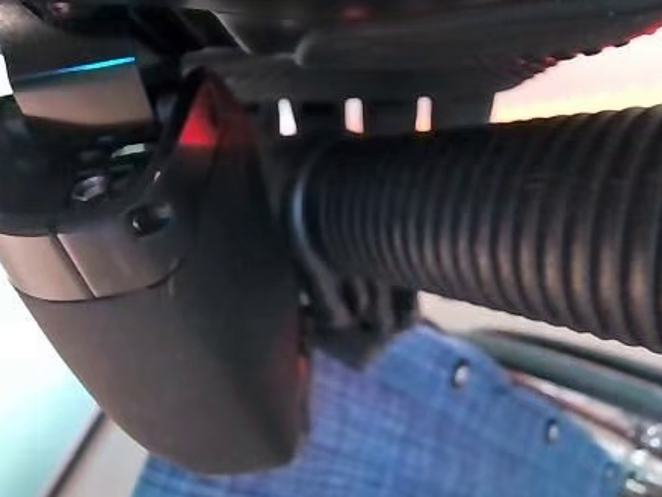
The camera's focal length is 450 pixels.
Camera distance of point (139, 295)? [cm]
Point (139, 295) sits about 6.4 centimetres away.
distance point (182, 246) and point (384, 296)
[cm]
~4.8 centimetres
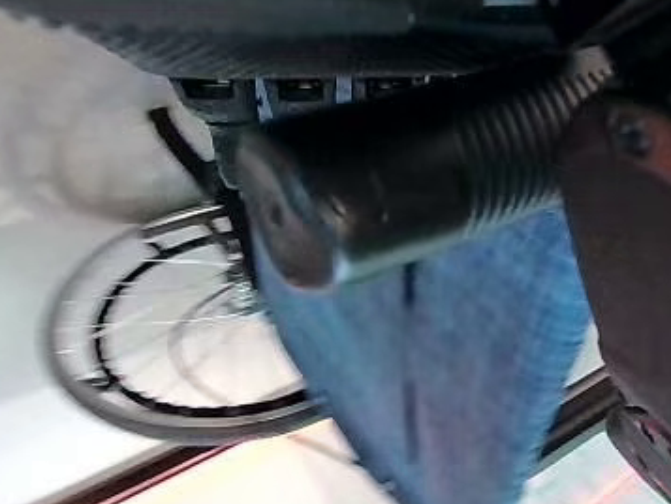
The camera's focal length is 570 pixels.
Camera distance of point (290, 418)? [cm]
Point (290, 418) sits about 63.5 centimetres away.
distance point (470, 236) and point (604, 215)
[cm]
~2.2 centimetres
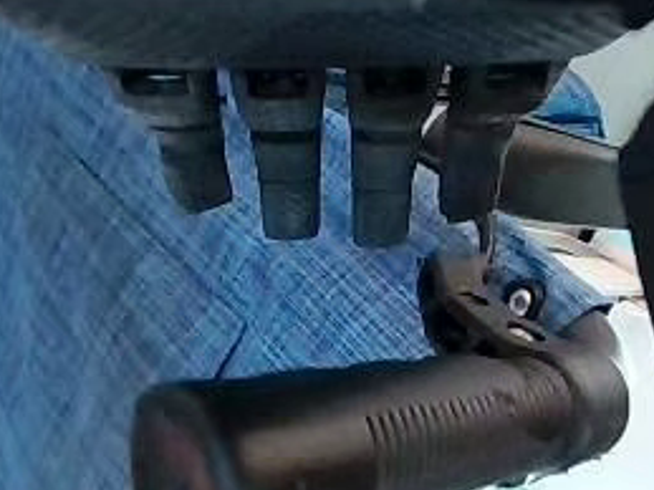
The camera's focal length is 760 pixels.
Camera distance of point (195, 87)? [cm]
Point (195, 87) sits about 11.8 centimetres away.
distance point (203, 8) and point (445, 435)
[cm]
~7.8 centimetres
